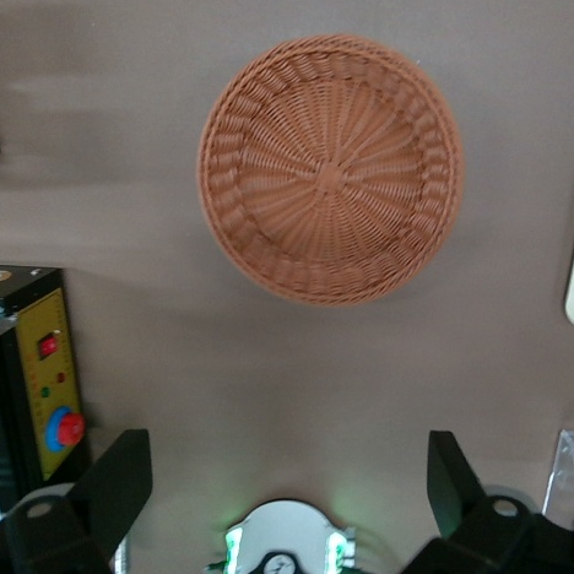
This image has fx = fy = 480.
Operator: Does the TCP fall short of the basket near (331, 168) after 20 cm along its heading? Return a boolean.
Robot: True
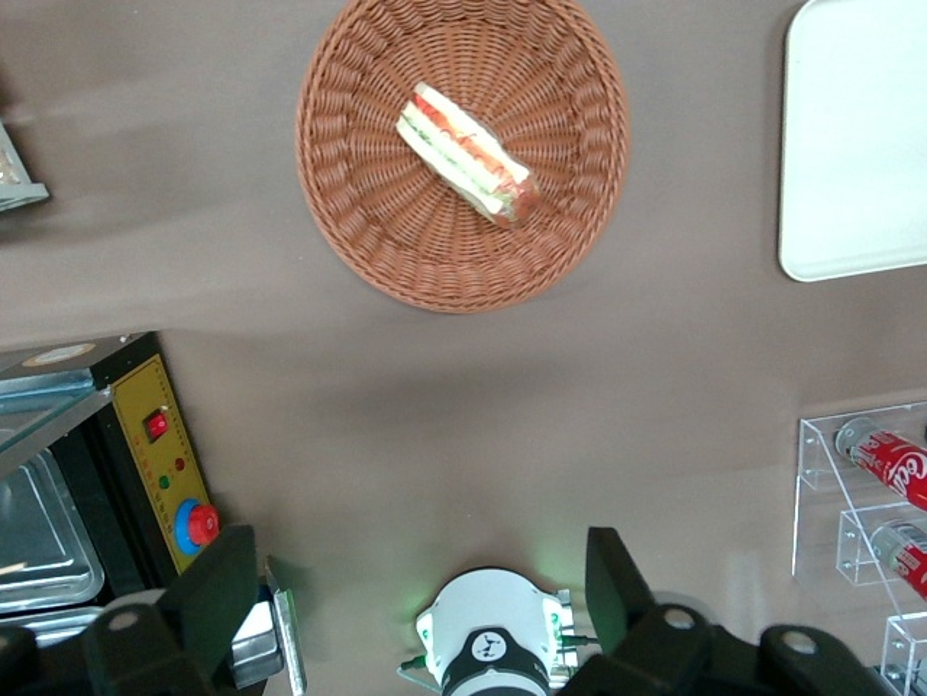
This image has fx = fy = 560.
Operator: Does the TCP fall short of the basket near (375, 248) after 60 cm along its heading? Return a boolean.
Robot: False
